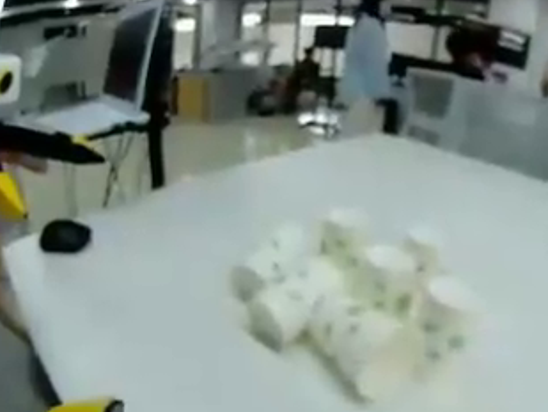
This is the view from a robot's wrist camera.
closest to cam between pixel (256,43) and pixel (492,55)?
pixel (492,55)
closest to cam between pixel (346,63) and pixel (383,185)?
pixel (383,185)
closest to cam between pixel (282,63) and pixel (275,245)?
pixel (275,245)
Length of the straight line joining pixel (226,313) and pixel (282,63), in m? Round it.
5.5
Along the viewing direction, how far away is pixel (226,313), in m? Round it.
0.4
